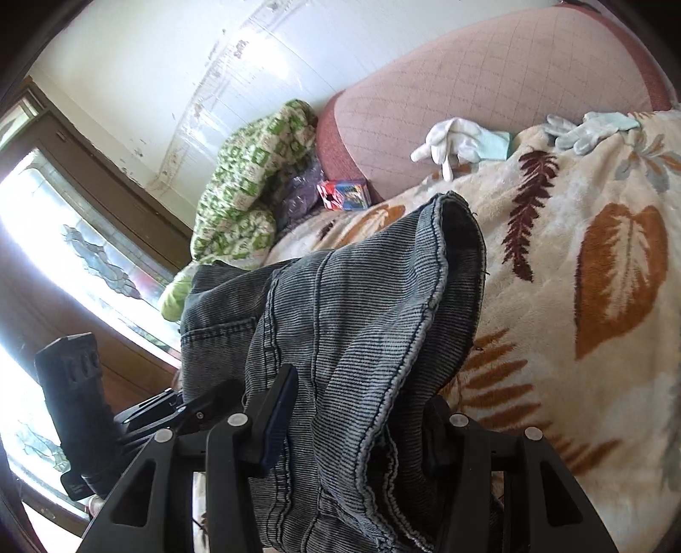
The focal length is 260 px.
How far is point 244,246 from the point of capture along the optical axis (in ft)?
1.850

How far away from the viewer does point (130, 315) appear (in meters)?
0.821

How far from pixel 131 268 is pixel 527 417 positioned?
1287mm

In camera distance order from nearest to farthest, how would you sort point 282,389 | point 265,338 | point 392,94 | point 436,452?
point 436,452
point 282,389
point 265,338
point 392,94

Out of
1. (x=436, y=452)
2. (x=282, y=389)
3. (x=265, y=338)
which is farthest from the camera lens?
(x=265, y=338)

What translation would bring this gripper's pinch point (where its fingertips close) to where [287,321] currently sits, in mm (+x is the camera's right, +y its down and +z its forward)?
(-33, -25, 13)

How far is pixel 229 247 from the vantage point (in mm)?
571

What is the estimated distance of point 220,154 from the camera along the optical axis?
65.4 centimetres

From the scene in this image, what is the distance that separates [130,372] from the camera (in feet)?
2.499

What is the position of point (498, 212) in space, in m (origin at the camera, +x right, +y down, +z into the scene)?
(0.167, -0.097, 0.239)

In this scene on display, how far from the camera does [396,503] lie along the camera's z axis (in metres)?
0.071

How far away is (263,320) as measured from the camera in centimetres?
15.6

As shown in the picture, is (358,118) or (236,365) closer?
(236,365)

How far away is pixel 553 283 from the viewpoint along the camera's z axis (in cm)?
16.6

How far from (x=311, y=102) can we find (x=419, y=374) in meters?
0.791

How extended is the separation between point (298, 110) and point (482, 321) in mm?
561

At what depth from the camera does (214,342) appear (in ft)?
0.560

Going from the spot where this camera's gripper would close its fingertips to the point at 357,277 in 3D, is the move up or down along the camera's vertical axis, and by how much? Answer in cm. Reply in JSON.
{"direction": "up", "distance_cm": 4.7}

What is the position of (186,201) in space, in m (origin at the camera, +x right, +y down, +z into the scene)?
(-0.788, -0.491, 1.058)

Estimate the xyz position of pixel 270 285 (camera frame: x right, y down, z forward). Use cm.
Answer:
(-5.1, -1.0, 17.3)

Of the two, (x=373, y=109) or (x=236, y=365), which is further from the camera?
(x=373, y=109)

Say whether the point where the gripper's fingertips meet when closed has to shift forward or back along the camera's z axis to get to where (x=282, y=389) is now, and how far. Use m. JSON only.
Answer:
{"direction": "back", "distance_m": 0.029}

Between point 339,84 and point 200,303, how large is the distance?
693 millimetres

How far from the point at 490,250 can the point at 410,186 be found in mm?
257

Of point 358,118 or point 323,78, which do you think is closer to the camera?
point 358,118

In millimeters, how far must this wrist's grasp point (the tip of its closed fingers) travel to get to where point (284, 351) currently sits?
37

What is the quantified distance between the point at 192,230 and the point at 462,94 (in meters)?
1.221
